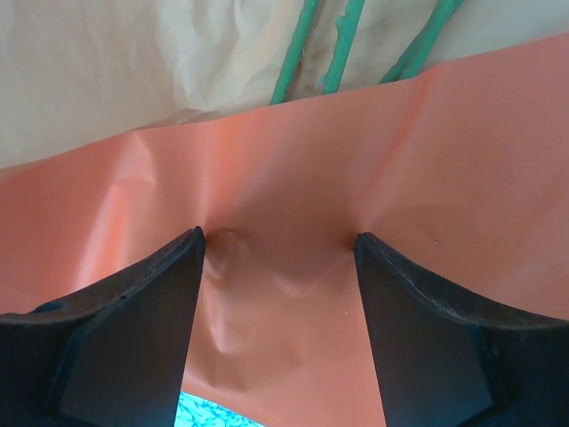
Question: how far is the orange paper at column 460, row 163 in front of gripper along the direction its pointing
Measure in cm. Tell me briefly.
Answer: 1.3 centimeters in the pointing direction.

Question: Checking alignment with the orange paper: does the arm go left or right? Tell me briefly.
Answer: Easy: right.

